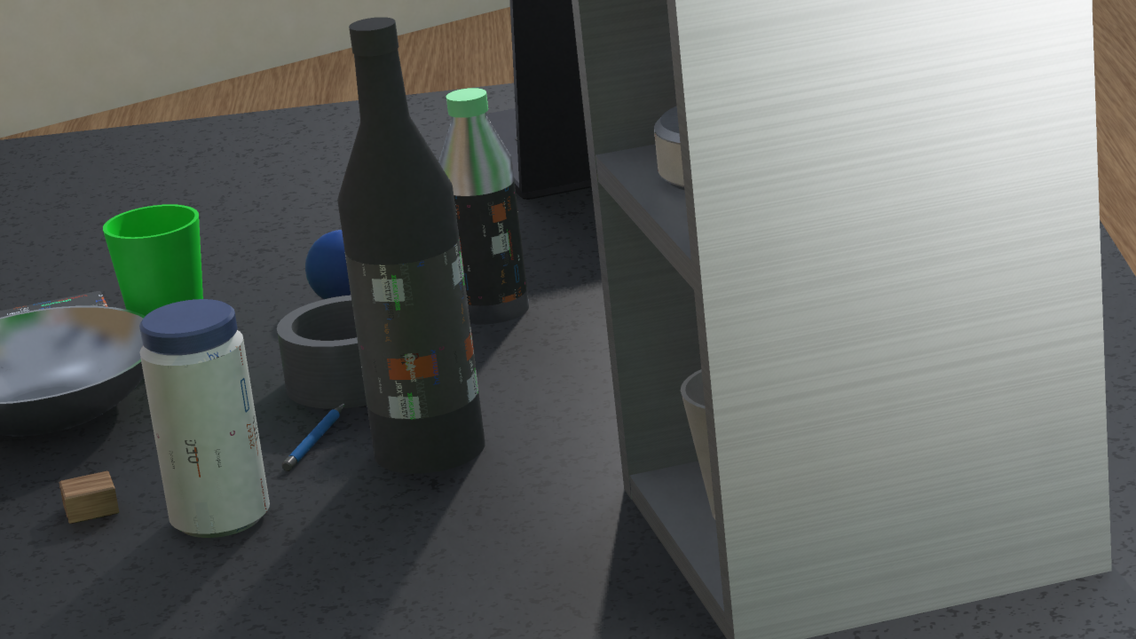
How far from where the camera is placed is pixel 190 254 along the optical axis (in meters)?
2.065

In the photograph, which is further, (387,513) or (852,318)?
(387,513)

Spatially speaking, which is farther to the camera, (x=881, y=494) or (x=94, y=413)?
(x=94, y=413)

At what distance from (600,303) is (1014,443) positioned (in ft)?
1.900

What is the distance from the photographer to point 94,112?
16.034 feet

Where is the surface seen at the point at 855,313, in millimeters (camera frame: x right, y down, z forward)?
(158, -3, 1528)

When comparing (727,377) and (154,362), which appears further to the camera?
(154,362)

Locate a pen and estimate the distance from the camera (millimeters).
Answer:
[311, 438], 1911 millimeters

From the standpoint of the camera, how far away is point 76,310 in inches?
81.96

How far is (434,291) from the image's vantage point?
1812 millimetres

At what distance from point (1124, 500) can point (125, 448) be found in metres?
0.694

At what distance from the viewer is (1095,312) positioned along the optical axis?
1.566m

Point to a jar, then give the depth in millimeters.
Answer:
[203, 418], 1759 millimeters

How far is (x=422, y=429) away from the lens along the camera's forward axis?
1.843 m

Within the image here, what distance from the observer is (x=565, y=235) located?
7.388ft

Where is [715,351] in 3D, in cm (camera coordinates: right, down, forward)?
(8.1, 1.8, 151.4)

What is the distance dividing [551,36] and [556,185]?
0.144 m

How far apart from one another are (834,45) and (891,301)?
15.2cm

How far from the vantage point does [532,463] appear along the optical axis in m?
1.851
